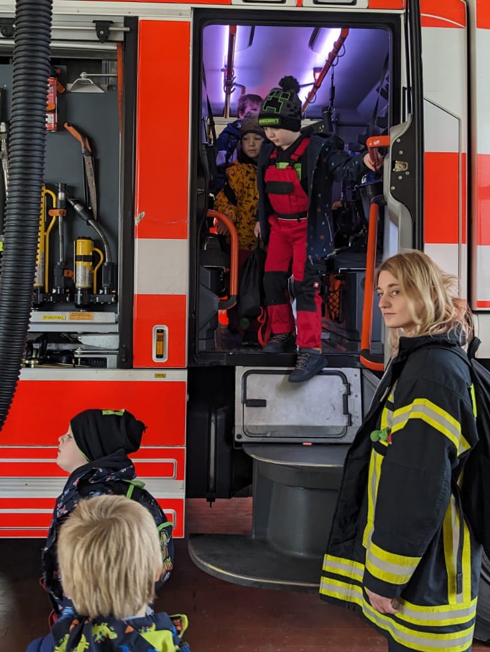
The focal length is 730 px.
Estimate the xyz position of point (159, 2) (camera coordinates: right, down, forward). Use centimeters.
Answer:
(-42, -158, 342)

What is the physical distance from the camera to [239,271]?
484 cm

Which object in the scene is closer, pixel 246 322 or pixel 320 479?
pixel 320 479

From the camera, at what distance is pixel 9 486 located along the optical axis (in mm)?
3529

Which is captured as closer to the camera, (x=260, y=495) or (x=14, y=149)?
(x=14, y=149)

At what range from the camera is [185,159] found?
3477 millimetres

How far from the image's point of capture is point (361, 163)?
383cm

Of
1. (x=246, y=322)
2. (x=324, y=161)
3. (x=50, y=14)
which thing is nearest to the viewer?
(x=50, y=14)

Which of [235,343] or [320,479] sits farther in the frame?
[235,343]

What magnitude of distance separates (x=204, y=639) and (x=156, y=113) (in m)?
2.56

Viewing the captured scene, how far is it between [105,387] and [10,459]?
1.82 ft

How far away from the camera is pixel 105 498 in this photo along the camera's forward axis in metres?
1.63

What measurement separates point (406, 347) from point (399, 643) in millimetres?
833

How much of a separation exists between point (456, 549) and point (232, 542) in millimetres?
1826

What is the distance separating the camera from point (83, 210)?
3.88 meters

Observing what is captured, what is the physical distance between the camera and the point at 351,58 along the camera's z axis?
5.36m

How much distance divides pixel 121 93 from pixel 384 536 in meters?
2.49

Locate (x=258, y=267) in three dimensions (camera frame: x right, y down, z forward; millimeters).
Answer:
(90, -379, 4652)

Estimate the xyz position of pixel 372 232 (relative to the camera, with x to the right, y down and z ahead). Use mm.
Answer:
(678, -500, 3833)

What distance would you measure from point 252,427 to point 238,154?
7.63ft

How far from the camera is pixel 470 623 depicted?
7.02 ft

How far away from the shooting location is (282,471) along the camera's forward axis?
356 cm

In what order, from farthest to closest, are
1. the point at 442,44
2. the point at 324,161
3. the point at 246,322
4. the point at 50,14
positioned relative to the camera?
the point at 246,322 → the point at 324,161 → the point at 442,44 → the point at 50,14
